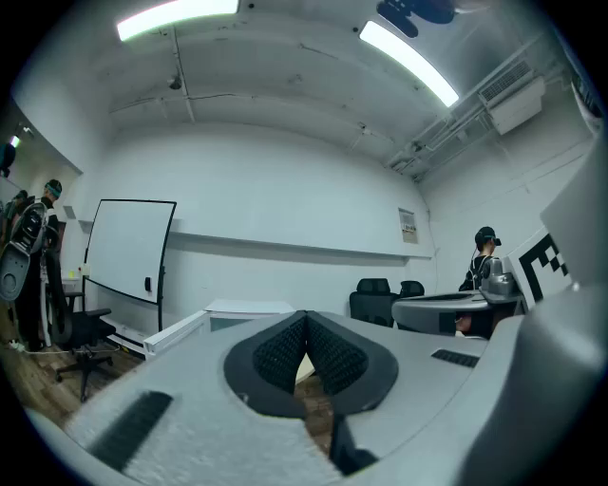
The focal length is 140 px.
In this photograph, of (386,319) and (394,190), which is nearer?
(386,319)

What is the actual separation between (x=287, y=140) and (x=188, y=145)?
1228 millimetres

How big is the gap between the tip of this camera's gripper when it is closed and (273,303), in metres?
0.821

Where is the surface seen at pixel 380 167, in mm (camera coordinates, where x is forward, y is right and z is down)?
(2046, 1256, -1219)

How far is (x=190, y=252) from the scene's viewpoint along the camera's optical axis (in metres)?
1.184

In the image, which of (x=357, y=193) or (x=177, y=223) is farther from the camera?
(x=357, y=193)

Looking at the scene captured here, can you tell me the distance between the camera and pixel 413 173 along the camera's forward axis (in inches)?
86.71

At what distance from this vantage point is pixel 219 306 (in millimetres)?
620

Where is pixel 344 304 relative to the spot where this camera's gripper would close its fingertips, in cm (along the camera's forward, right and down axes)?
(137.4, 43.8, 64.9)

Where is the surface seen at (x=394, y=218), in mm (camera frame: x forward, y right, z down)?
(1863, 1311, -326)

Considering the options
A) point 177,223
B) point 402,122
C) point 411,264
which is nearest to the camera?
point 177,223

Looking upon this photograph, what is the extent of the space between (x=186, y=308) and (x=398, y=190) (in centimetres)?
322.0

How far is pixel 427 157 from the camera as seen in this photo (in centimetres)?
171.3

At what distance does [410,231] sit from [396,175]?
1.044 meters

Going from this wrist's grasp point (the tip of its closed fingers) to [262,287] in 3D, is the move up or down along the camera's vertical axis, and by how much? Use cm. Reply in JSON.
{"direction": "down", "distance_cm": 38.9}

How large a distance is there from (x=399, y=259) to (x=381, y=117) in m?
1.954

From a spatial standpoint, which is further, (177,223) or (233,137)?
(233,137)

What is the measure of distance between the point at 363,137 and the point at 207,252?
7.913 feet

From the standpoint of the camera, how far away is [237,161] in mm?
1359

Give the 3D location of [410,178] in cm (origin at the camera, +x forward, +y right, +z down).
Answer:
(230.8, 210.0, -123.2)

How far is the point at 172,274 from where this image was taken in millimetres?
1080

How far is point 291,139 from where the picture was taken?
1.637 m

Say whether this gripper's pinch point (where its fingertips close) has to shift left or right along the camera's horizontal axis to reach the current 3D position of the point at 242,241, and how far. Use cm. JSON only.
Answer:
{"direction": "left", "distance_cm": 58.8}

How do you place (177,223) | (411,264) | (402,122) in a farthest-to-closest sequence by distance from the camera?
(411,264) > (402,122) > (177,223)

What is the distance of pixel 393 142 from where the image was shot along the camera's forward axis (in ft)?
5.345

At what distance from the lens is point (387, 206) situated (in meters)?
1.866

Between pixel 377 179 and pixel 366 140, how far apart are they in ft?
2.011
